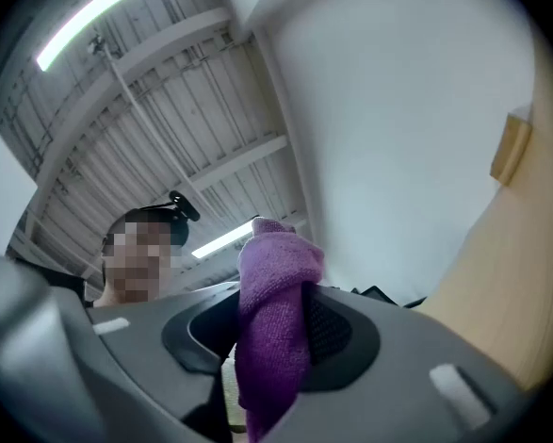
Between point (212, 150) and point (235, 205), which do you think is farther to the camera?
point (235, 205)

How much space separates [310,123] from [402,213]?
1.169 m

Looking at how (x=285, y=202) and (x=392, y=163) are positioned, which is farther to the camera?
(x=285, y=202)

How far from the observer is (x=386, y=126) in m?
0.628

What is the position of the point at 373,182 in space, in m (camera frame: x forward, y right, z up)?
(1.001, 0.783, 0.306)

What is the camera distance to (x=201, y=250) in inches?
74.77

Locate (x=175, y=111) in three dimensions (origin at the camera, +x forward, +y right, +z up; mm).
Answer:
(1144, -1145, 1240)

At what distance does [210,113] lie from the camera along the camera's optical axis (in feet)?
4.353

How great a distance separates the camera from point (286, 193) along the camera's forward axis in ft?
8.451

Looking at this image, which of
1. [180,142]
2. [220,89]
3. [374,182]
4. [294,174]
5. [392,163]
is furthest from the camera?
[294,174]

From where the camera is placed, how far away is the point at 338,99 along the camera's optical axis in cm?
78.4

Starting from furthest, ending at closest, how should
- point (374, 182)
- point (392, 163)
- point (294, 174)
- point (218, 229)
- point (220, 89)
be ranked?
point (218, 229) > point (294, 174) > point (220, 89) > point (374, 182) > point (392, 163)

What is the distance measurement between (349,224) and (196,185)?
196.7 cm

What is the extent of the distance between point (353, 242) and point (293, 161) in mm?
1395

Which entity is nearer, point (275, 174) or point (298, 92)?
point (298, 92)

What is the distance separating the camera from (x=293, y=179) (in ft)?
7.414

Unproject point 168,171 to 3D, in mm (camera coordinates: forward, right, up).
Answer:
(1525, -1421, 649)

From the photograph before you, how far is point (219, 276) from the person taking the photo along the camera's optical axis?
11.335ft

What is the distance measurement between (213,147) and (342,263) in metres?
2.998

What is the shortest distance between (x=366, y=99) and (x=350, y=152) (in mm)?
456

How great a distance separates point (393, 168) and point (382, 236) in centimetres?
73.4

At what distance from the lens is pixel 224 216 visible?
2350 mm

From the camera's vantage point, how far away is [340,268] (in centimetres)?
296.3
